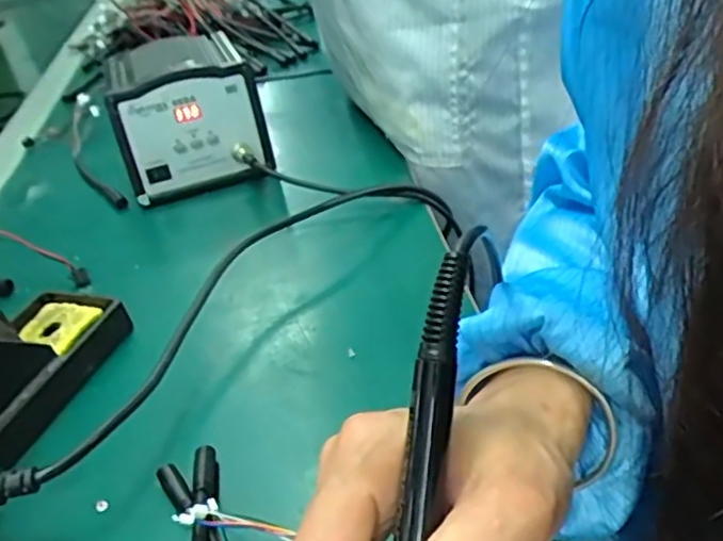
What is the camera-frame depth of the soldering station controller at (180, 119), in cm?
69.0
